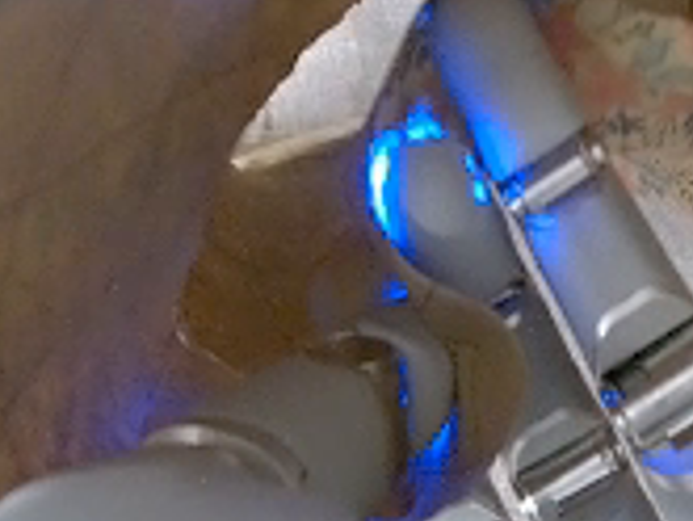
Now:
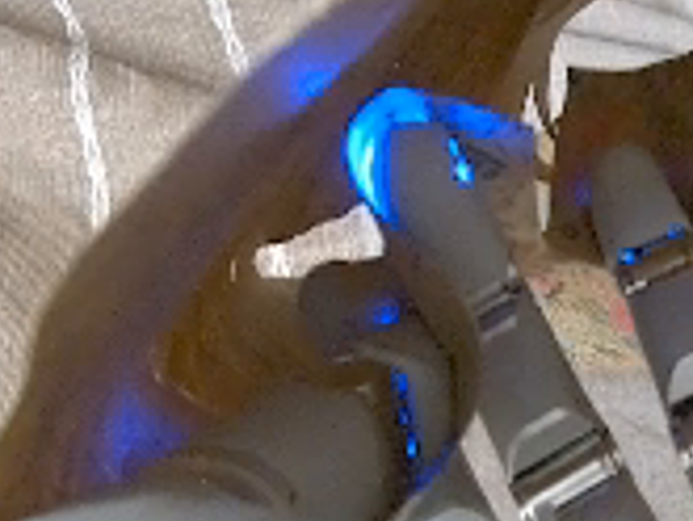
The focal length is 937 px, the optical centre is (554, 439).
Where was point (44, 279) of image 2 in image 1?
out of view
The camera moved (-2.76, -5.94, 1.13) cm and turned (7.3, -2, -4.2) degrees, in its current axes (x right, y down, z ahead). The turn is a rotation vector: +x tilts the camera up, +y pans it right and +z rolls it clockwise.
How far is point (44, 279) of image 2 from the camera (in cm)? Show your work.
Match in image 1: out of view, so can't triangulate
Estimated depth ≈ 50.3 cm
